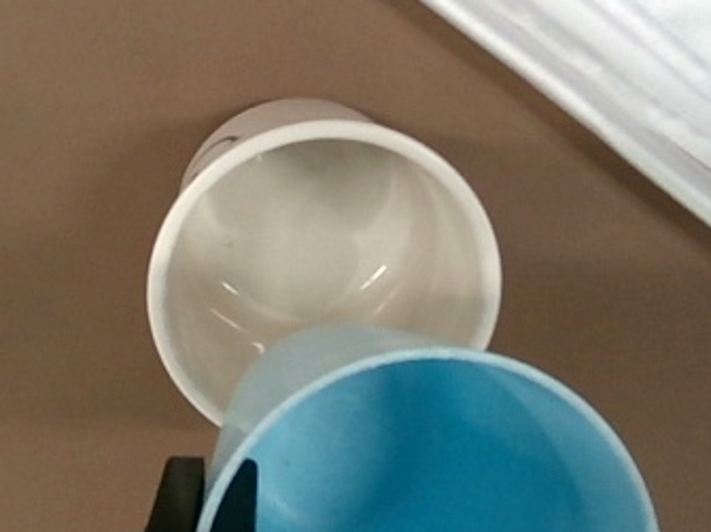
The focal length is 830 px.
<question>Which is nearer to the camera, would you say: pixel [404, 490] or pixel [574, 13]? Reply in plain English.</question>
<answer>From the camera's viewpoint, the closer of pixel [404, 490] and pixel [574, 13] is pixel [404, 490].</answer>
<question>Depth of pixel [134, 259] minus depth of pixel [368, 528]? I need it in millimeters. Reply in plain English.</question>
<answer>The camera's distance to pixel [134, 259] is greater than its distance to pixel [368, 528] by 86mm.</answer>
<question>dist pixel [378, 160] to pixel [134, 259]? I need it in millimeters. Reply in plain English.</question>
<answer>The direct distance between pixel [378, 160] and pixel [134, 259] works out to 96mm.</answer>
